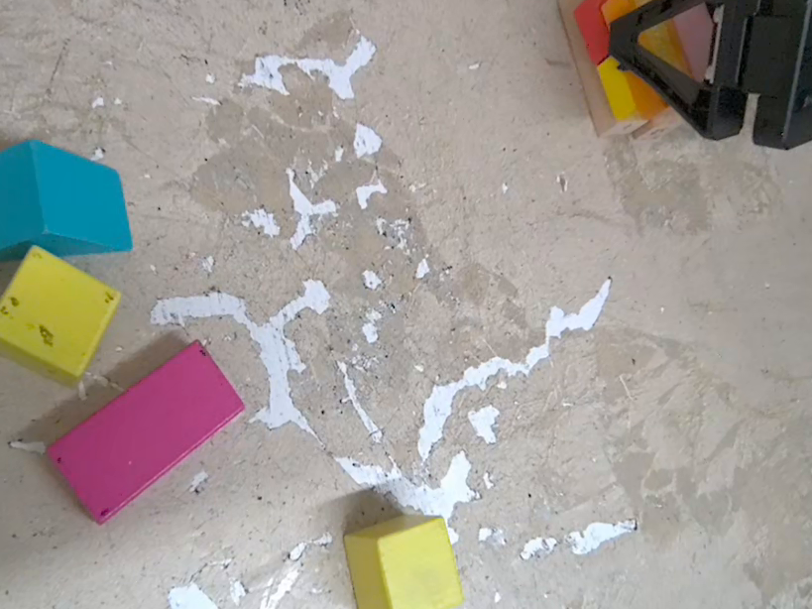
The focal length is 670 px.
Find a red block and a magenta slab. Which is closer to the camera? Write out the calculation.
Red block: pixel (591, 23), depth ≈ 34.3 cm
Magenta slab: pixel (135, 440), depth ≈ 22.1 cm
Comparison: 22.1 < 34.3
Answer: magenta slab
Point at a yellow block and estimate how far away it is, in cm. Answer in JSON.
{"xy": [50, 320], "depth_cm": 20.4}
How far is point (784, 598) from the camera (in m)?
0.357
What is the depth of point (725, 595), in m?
0.339
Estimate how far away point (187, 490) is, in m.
0.240
